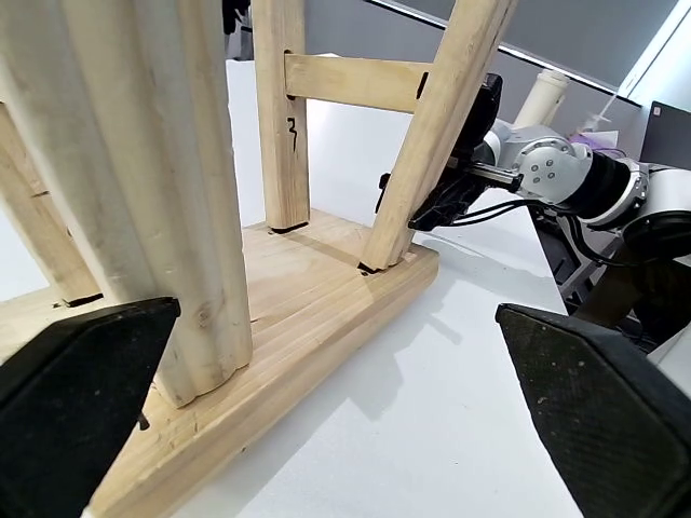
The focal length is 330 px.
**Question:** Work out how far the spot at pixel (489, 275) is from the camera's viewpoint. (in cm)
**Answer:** 36.6 cm.

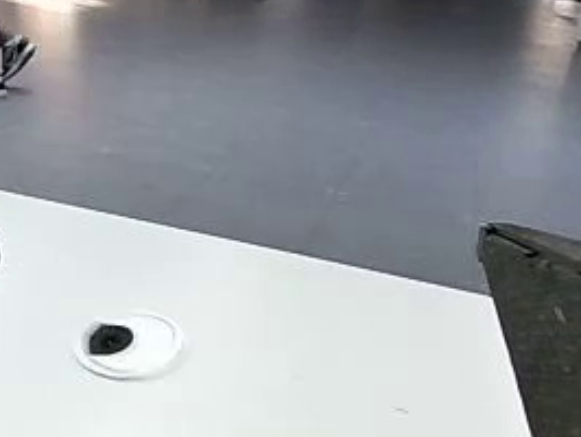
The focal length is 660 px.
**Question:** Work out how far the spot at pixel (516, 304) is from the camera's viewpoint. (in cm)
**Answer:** 9.4 cm.

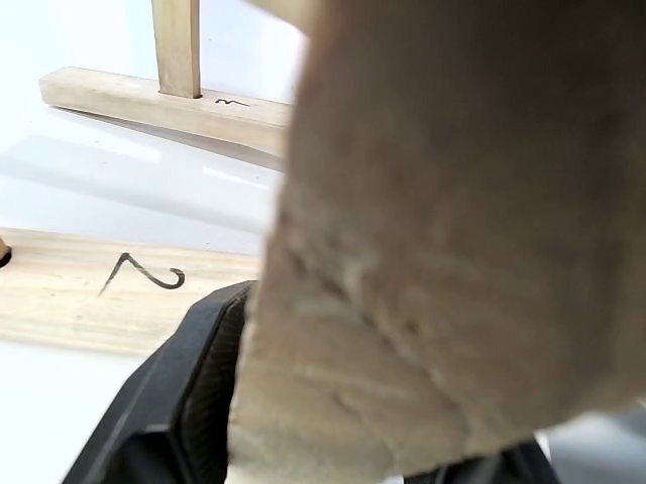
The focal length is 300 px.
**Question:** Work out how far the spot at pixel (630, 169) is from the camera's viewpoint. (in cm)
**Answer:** 3.3 cm.

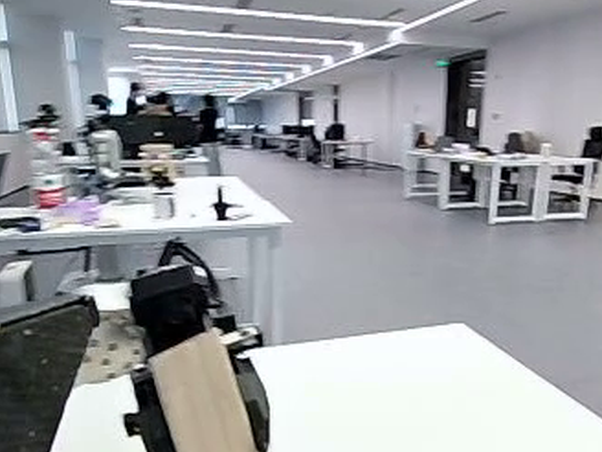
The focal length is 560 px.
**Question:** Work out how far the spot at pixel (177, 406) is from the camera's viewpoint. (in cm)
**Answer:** 27.1 cm.

